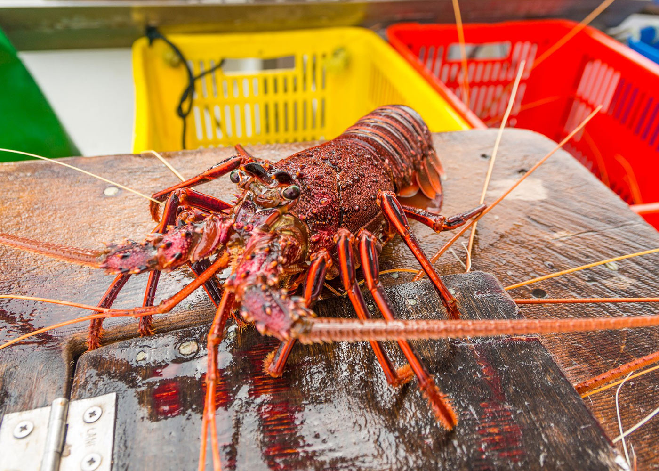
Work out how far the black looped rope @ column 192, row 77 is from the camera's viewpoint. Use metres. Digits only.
0.636
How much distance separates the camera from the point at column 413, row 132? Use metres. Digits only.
0.506
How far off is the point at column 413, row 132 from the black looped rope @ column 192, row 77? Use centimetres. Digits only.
30.2
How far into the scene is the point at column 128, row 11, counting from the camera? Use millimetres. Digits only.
630
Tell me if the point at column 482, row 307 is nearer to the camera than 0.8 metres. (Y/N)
Y
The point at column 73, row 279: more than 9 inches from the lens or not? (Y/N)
Y
